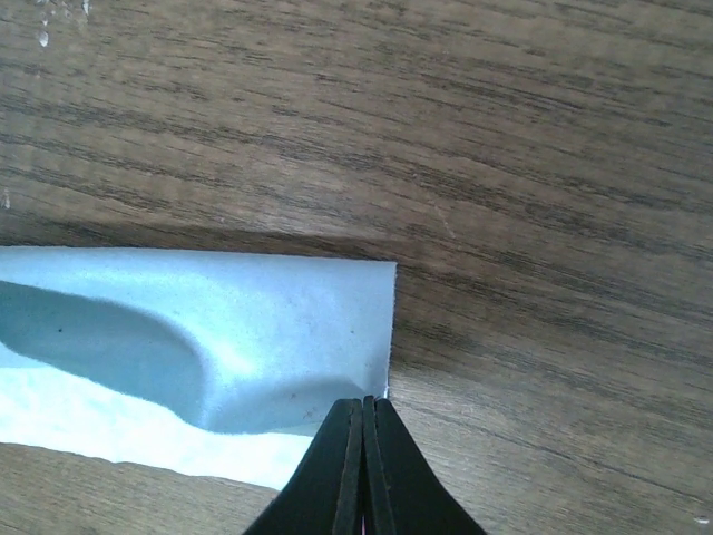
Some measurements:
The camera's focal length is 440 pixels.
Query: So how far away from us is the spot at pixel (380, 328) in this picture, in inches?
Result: 4 inches.
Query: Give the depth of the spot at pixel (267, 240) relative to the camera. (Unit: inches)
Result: 5 inches.
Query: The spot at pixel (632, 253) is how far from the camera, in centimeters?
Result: 10 centimeters.
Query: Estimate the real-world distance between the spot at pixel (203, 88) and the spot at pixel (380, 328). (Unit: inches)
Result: 3 inches.
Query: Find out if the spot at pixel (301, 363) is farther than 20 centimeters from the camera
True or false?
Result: False.
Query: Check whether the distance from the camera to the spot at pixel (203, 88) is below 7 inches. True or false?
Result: True.
